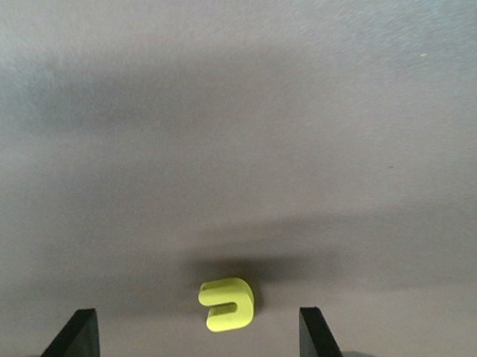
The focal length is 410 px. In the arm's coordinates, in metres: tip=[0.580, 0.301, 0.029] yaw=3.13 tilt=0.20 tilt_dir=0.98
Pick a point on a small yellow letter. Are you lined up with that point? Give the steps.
Small yellow letter: pixel (227, 304)
Going straight down, the gripper lands at: (209, 278)
Offset right in the picture ≈ 0.008 m
Offset up in the picture ≈ -0.015 m
Picture right, in the arm's axes = (cos(yaw), sin(yaw)) = (cos(3.13), sin(3.13)) = (-1.000, 0.012)
Picture up, in the arm's axes = (-sin(yaw), cos(yaw)) = (-0.012, -1.000)
Move = offset right × picture right + offset up × picture up = 0.008 × (-1.000, 0.012) + (-0.015) × (-0.012, -1.000) = (-0.008, 0.015) m
Goal = tip + move = (0.580, 0.301) + (-0.008, 0.015) = (0.572, 0.316) m
Length of the move = √((-0.008)² + 0.015²) = 0.017 m
Lined up (within 0.02 m)? 0.017 < 0.02, so yes
